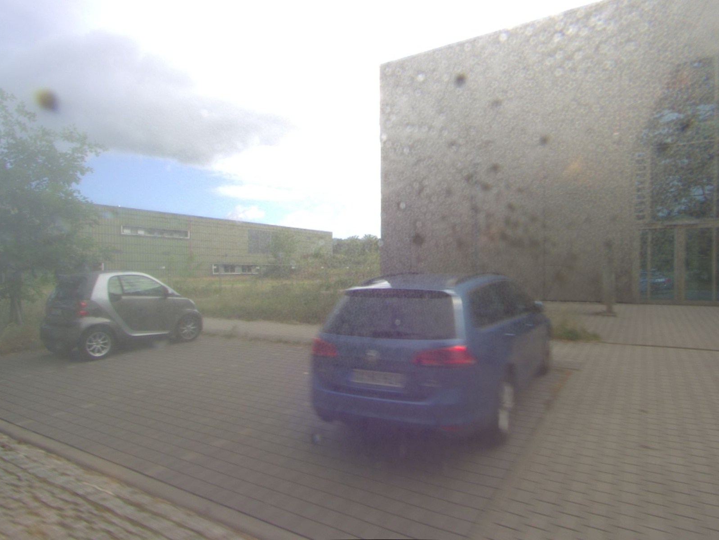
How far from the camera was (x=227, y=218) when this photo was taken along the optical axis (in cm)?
7966

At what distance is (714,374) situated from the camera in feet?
18.7

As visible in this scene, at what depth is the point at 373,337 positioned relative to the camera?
11.5 ft

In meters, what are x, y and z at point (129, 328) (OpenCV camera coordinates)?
(-4.42, 1.08, 8.73)

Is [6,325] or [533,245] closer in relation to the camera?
[6,325]

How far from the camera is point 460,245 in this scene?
17517 mm

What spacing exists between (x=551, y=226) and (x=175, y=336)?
12707 millimetres

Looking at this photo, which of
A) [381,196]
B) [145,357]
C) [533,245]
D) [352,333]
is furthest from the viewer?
[381,196]

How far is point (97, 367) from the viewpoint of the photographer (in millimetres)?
7519

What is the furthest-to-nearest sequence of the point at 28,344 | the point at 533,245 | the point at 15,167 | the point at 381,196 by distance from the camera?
1. the point at 381,196
2. the point at 533,245
3. the point at 15,167
4. the point at 28,344

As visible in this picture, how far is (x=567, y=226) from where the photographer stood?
50.3 feet

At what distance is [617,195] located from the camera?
47.3 ft

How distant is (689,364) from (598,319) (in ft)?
16.3

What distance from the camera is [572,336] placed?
845cm

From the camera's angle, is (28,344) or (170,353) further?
(28,344)

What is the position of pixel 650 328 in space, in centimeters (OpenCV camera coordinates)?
(644, 124, 939)

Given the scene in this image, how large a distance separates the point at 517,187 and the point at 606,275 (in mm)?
4446

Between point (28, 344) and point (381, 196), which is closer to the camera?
point (28, 344)

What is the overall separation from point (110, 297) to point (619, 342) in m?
9.59

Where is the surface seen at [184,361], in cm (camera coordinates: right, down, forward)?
(-299, 152, 773)

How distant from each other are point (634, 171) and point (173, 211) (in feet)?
225

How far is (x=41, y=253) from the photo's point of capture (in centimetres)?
1052

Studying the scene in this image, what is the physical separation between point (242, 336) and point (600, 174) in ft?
41.6
